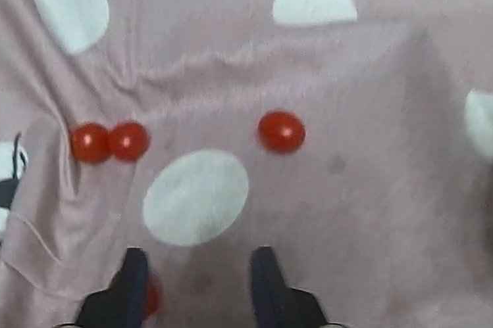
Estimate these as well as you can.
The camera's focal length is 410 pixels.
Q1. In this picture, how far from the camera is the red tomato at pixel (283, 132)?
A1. About 238 millimetres.

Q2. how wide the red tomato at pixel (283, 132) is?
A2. About 29 millimetres.

